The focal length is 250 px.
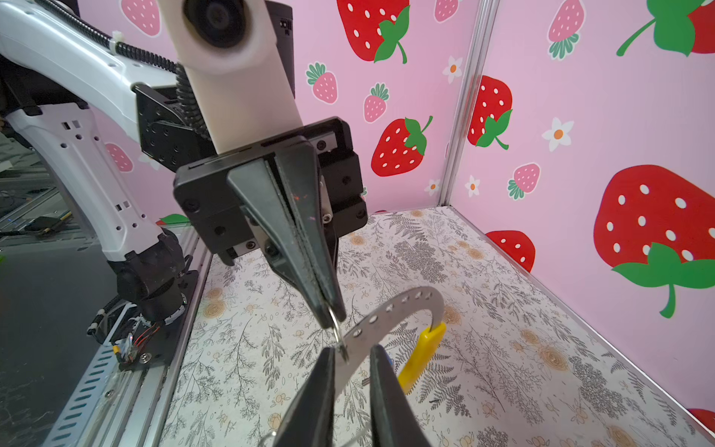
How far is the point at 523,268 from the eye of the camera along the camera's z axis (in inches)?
25.35

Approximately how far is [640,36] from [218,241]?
2.148 ft

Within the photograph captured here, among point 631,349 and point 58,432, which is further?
point 631,349

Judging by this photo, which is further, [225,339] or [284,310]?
[284,310]

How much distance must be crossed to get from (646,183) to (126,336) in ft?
2.88

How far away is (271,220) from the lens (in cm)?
10.7

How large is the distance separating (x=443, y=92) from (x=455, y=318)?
0.58 m

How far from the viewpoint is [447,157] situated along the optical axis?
832mm

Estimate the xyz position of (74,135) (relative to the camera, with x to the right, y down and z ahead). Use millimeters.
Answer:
(-352, -103, 303)

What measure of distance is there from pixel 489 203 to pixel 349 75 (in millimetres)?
509

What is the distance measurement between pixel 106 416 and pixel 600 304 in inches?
32.33

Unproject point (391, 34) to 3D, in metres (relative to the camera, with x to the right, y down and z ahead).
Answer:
(0.083, -0.443, 0.625)

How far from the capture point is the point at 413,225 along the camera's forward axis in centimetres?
75.8

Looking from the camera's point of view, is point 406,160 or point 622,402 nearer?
point 622,402

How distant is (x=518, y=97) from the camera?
608 mm

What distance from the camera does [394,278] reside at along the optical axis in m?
0.57

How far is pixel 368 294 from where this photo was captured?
0.53 m

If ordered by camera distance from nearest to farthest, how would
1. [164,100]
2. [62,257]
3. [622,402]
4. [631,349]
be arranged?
[164,100], [622,402], [631,349], [62,257]

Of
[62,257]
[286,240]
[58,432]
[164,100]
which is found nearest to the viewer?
[286,240]

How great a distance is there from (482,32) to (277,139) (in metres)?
0.76

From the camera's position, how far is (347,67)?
2.075ft

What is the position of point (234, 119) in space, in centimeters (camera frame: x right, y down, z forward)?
(-6.5, -5.1, 13.0)

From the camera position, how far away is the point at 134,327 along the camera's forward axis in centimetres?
41.9
